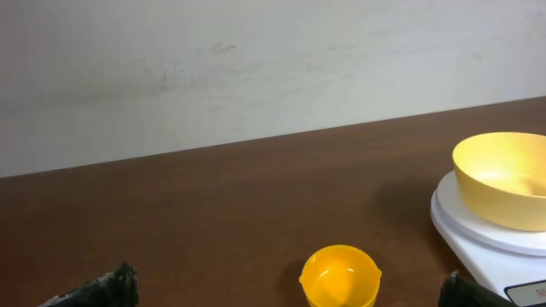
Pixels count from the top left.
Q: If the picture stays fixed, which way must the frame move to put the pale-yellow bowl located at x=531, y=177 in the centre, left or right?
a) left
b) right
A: b) right
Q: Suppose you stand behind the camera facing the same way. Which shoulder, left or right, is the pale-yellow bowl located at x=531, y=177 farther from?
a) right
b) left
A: b) left
